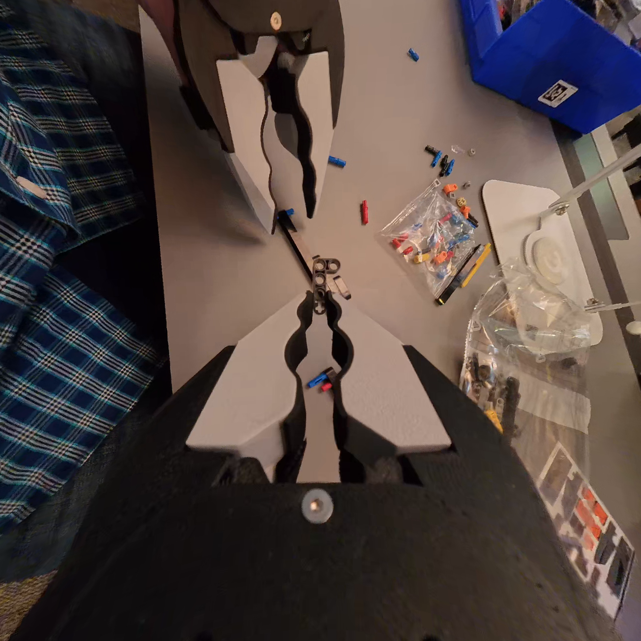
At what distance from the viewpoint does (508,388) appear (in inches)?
11.01

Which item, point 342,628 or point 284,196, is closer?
point 342,628

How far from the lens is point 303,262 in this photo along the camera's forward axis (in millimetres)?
234

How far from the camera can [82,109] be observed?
21.6cm

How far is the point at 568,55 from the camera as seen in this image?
13.57 inches

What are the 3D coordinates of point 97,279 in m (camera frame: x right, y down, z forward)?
(-0.180, -0.033, 0.218)

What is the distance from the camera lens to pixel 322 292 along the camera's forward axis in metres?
0.149

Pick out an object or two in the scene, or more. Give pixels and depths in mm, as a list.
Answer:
- black L-shaped beam (322,274): 148 mm
- blue bin (555,59): 349 mm
- loose red pin (364,211): 264 mm
- sticker sheet (586,527): 287 mm

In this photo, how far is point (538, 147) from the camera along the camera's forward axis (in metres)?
0.411

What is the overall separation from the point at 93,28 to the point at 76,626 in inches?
15.62

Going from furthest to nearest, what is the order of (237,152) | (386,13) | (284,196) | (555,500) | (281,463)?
1. (386,13)
2. (555,500)
3. (284,196)
4. (281,463)
5. (237,152)

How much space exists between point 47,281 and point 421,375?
24.8cm

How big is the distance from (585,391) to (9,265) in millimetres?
509

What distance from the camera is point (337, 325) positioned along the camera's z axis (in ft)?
0.347

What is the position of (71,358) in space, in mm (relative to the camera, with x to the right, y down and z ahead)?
(-173, 27, 187)

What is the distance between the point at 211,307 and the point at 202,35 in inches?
5.85

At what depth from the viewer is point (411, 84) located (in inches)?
13.22

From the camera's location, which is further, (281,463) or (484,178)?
(484,178)
